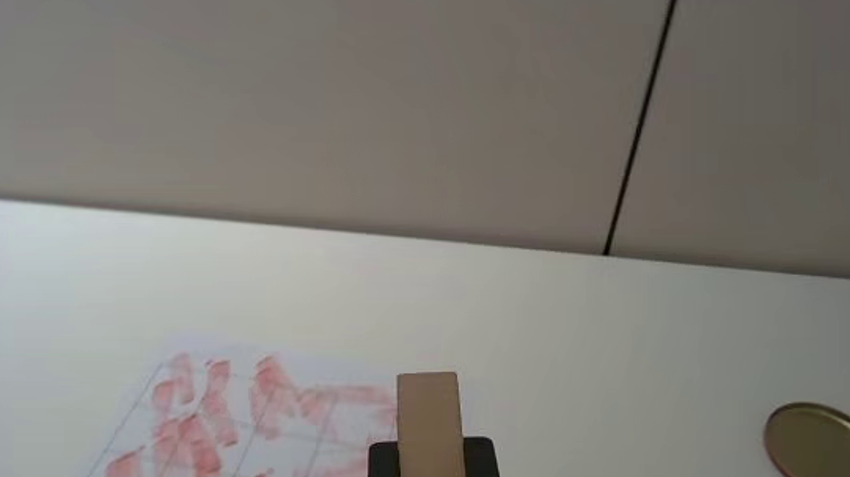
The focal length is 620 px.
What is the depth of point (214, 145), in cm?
46.6
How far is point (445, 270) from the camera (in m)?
0.456
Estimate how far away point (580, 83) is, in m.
0.402
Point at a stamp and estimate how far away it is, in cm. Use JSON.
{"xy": [429, 457], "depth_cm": 16.3}
